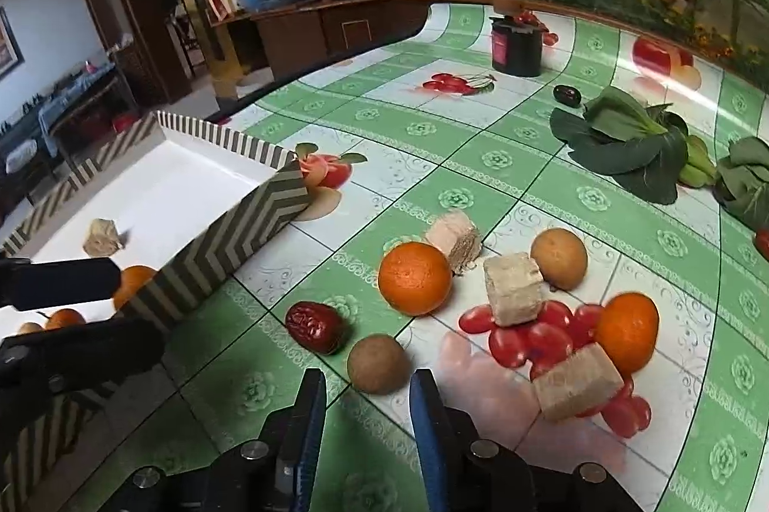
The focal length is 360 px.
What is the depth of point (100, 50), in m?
2.859
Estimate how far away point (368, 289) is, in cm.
17.1
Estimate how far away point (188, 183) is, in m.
0.253
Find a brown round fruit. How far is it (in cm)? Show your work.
Pixel: (378, 363)
Edge pixels: (346, 365), (412, 365)
Size in the image = 412 - 346 = 66 px
True size ≈ 2.5 cm
Distance from the camera = focal length × true size / size in the image = 360 × 2.5 / 66 = 13.6 cm
